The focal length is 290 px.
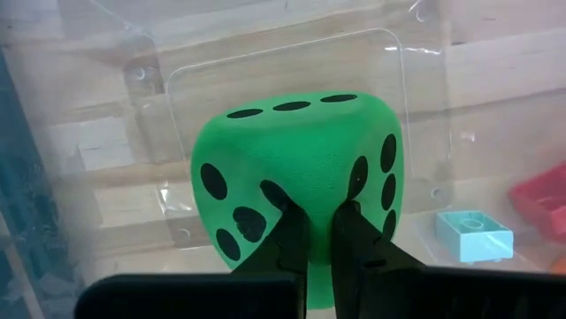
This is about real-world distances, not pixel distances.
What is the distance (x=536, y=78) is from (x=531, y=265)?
0.431 feet

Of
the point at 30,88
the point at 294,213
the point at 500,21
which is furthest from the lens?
the point at 30,88

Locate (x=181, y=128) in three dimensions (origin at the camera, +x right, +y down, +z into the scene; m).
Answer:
(-0.069, -0.023, 0.191)

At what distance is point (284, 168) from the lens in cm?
9.1

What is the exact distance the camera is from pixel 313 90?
18.0 centimetres

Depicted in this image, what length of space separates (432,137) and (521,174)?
0.066 metres

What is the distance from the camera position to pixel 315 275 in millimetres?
94

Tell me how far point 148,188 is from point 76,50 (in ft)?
0.326

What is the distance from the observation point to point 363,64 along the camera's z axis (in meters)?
0.176

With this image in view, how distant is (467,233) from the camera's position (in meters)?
0.170

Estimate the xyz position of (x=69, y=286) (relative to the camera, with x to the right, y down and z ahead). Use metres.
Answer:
(-0.169, 0.097, 0.221)

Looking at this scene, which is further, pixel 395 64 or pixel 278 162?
pixel 395 64

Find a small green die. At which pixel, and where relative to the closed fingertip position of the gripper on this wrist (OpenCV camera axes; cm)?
(295, 191), offset (-0.7, -1.0, -2.0)

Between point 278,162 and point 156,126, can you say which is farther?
point 156,126

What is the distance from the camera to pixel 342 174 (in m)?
0.092

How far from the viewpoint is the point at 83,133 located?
19.5 cm

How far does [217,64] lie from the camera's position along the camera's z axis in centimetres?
17.9

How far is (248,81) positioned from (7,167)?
0.583 feet
